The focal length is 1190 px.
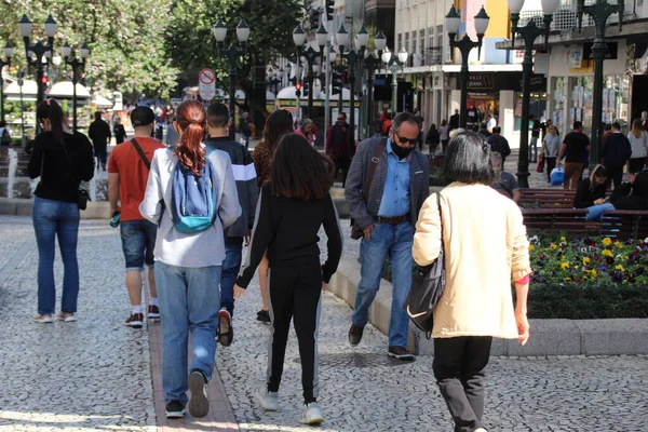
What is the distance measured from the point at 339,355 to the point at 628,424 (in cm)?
230

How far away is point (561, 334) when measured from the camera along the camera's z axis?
7824 millimetres

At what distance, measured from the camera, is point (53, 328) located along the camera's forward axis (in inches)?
345

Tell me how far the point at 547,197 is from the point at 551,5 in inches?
304

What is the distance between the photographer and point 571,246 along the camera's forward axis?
34.0 feet

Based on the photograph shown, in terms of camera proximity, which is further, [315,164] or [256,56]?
[256,56]

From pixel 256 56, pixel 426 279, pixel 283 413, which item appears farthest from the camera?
pixel 256 56

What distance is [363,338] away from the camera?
8531mm

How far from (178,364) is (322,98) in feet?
153

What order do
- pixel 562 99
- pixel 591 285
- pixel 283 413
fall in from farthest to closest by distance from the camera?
pixel 562 99
pixel 591 285
pixel 283 413

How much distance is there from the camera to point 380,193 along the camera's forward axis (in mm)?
7637

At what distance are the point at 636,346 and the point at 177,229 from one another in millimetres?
3434

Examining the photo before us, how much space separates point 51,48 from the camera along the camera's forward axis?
35.0m

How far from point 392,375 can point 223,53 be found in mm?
29307

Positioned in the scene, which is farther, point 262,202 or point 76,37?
point 76,37

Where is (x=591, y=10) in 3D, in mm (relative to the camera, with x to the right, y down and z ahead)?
(4469, -3440, 19844)

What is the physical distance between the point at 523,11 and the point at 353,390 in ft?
114

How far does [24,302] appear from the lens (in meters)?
10.0

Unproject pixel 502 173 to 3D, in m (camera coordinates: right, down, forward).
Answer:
(1.38, -0.33, 9.13)

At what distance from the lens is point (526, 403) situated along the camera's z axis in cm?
662

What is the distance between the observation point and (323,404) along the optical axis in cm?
658

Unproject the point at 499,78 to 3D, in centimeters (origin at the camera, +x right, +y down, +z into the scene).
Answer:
(819, -642, 5538)

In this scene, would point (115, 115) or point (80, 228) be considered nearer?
point (80, 228)
